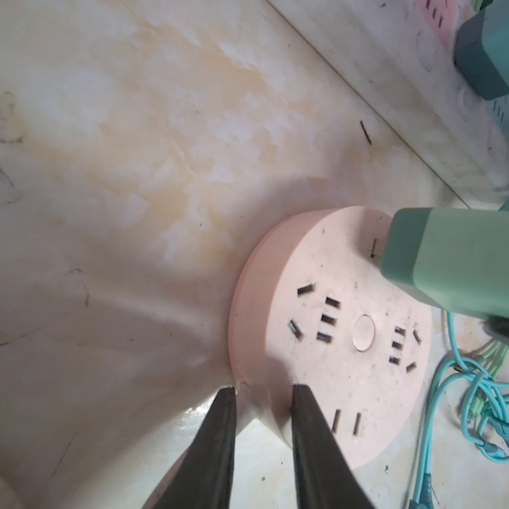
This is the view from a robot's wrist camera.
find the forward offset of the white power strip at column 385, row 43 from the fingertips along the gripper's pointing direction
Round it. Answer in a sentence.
The approach-axis offset between the TCP and the white power strip at column 385, row 43 is 9 centimeters.
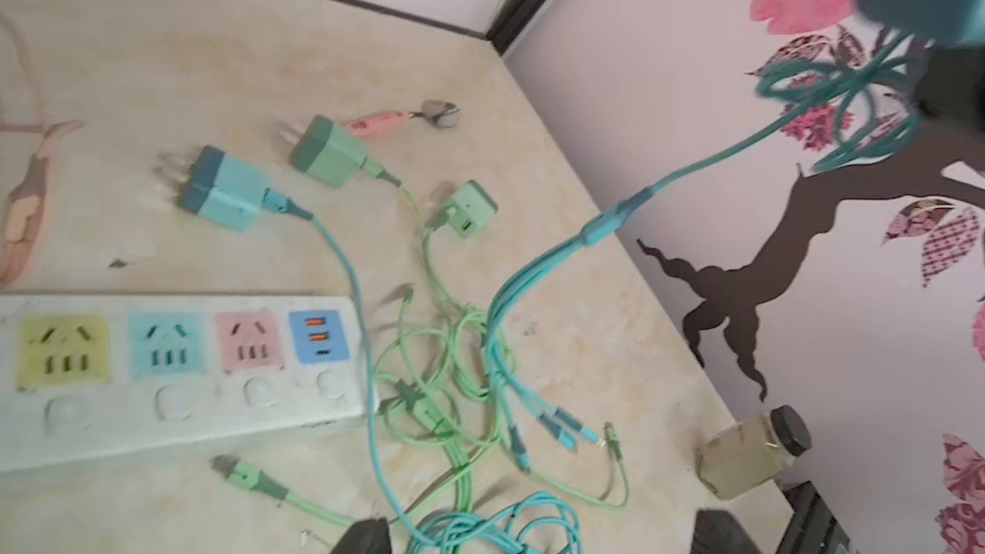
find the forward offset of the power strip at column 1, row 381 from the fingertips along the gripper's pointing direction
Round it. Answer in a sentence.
The approach-axis offset between the TCP and the power strip at column 1, row 381 is 13 centimeters.
